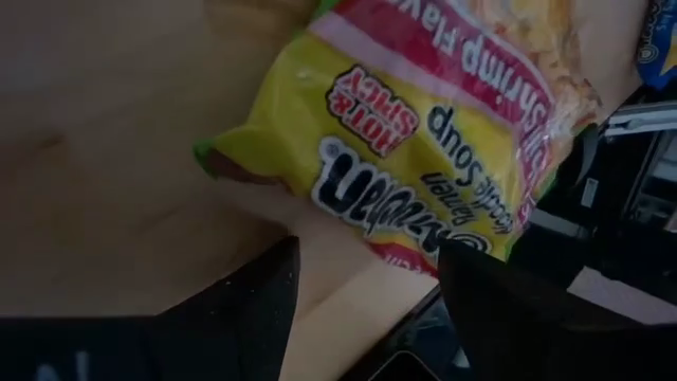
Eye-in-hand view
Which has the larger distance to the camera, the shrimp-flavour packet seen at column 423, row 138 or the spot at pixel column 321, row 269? The spot at pixel column 321, row 269.
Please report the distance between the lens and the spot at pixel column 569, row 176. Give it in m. About 0.29 m.
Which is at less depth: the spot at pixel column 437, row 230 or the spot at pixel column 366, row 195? The spot at pixel column 366, row 195.
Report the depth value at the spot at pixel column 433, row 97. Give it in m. About 0.09 m.
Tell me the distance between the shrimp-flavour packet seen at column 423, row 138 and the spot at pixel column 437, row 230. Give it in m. About 0.04 m.
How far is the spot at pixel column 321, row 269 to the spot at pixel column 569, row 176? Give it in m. About 0.26 m.
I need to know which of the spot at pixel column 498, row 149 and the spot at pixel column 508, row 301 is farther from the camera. The spot at pixel column 498, row 149.
